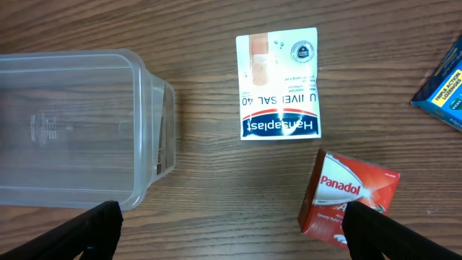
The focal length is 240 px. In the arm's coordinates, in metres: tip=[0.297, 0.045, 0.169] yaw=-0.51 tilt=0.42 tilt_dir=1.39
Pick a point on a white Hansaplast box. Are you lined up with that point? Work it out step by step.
White Hansaplast box: pixel (278, 82)
Spot straight below the gripper: (251, 154)
Gap right in the image: about 0.027 m
Gap up in the image: about 0.077 m
Image right, in the arm's axes = (cos(yaw), sin(yaw)) = (cos(-0.51), sin(-0.51)) = (0.873, -0.488)
Image up, in the arm's axes = (-sin(yaw), cos(yaw)) = (0.488, 0.873)
Move = gap right * image right + gap up * image up = 0.027 * (0.873, -0.488) + 0.077 * (0.488, 0.873) = (0.061, 0.054) m
Target = tip + move = (0.297, 0.045) + (0.061, 0.054) = (0.358, 0.099) m
Distance to move = sqrt(0.061^2 + 0.054^2) = 0.081 m
Lined up (within 0.02 m)? 0.081 >= 0.02, so no
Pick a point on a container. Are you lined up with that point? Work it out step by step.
Container: pixel (72, 130)
Spot straight below the gripper: (251, 154)
Gap right in the image: about -0.240 m
Gap up in the image: about 0.025 m
Image right, in the arm's axes = (cos(yaw), sin(yaw)) = (cos(-0.51), sin(-0.51)) = (0.873, -0.488)
Image up, in the arm's axes = (-sin(yaw), cos(yaw)) = (0.488, 0.873)
Move = gap right * image right + gap up * image up = -0.240 * (0.873, -0.488) + 0.025 * (0.488, 0.873) = (-0.197, 0.139) m
Target = tip + move = (0.297, 0.045) + (-0.197, 0.139) = (0.100, 0.184) m
Distance to move = sqrt((-0.197)^2 + 0.139^2) = 0.241 m
Lined up (within 0.02 m)? 0.241 >= 0.02, so no
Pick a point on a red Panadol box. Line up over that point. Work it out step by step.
Red Panadol box: pixel (349, 191)
Spot straight below the gripper: (251, 154)
Gap right in the image: about 0.098 m
Gap up in the image: about -0.029 m
Image right, in the arm's axes = (cos(yaw), sin(yaw)) = (cos(-0.51), sin(-0.51)) = (0.873, -0.488)
Image up, in the arm's axes = (-sin(yaw), cos(yaw)) = (0.488, 0.873)
Move = gap right * image right + gap up * image up = 0.098 * (0.873, -0.488) + (-0.029) * (0.488, 0.873) = (0.071, -0.073) m
Target = tip + move = (0.297, 0.045) + (0.071, -0.073) = (0.368, -0.028) m
Distance to move = sqrt(0.071^2 + (-0.073)^2) = 0.102 m
Lined up already (within 0.02 m)? 0.102 >= 0.02, so no
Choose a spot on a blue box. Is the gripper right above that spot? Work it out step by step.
Blue box: pixel (444, 82)
Spot straight below the gripper: (251, 154)
Gap right in the image: about 0.176 m
Gap up in the image: about 0.075 m
Image right, in the arm's axes = (cos(yaw), sin(yaw)) = (cos(-0.51), sin(-0.51)) = (0.873, -0.488)
Image up, in the arm's axes = (-sin(yaw), cos(yaw)) = (0.488, 0.873)
Move = gap right * image right + gap up * image up = 0.176 * (0.873, -0.488) + 0.075 * (0.488, 0.873) = (0.190, -0.020) m
Target = tip + move = (0.297, 0.045) + (0.190, -0.020) = (0.487, 0.025) m
Distance to move = sqrt(0.190^2 + (-0.020)^2) = 0.191 m
Lined up (within 0.02 m)? 0.191 >= 0.02, so no
